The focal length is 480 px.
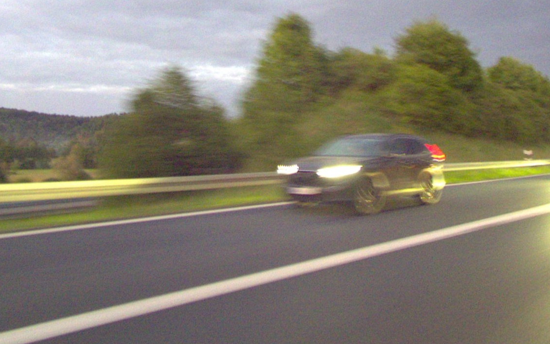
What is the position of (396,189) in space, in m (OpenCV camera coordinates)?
(2.57, 0.35, 10.80)

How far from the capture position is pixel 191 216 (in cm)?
919

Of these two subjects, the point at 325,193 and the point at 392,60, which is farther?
the point at 392,60

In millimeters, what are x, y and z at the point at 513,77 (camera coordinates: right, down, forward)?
(25144, -9738, 54461)

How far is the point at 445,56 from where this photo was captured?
37520mm

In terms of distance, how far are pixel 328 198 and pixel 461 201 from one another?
4.43 meters

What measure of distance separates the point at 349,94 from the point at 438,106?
6125mm

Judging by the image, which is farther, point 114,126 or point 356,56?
point 356,56

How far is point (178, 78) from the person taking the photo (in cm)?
3127

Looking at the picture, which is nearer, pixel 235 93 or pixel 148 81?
pixel 235 93

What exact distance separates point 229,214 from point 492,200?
7118 millimetres

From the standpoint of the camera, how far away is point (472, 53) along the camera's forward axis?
128 feet

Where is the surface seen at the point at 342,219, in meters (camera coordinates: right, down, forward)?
(1.23, 0.83, 9.31)

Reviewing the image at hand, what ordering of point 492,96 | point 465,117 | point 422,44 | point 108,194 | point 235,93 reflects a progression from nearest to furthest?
point 108,194 → point 235,93 → point 465,117 → point 422,44 → point 492,96

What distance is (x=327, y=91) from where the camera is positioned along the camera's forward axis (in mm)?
37828

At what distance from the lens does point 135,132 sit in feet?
92.6

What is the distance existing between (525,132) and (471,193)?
36.6 meters

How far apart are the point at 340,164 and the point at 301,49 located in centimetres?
2936

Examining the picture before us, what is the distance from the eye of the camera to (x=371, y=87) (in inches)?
1454

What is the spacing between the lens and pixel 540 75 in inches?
2487

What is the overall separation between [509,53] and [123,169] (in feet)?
153

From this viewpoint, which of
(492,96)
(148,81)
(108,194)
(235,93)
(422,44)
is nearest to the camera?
(108,194)

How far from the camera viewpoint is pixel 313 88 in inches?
1517
